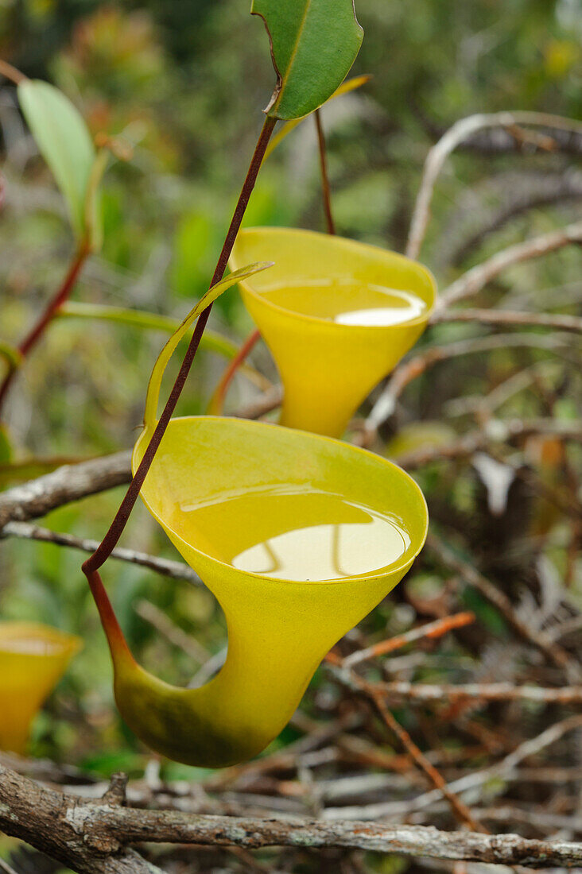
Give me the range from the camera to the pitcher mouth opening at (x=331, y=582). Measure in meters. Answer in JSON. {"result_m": 0.173}
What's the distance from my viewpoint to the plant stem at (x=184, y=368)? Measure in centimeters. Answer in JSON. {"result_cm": 16.8}
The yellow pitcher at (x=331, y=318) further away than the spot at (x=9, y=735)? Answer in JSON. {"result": false}
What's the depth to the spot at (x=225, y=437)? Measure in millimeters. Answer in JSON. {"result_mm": 203}
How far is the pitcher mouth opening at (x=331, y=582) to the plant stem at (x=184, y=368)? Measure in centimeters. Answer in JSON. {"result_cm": 4.9}
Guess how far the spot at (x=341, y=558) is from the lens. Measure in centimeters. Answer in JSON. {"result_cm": 19.4}
